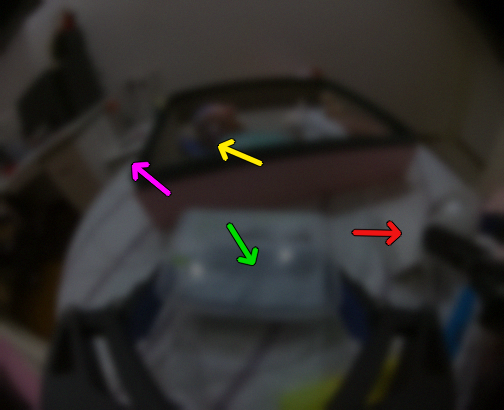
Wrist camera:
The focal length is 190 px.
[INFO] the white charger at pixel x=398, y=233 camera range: 0.112 metres
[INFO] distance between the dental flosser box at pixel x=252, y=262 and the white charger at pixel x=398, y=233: 0.114 metres
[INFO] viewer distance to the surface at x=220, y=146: 0.171 metres
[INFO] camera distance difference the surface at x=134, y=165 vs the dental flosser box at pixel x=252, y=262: 0.039 metres
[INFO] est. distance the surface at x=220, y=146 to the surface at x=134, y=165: 0.079 metres
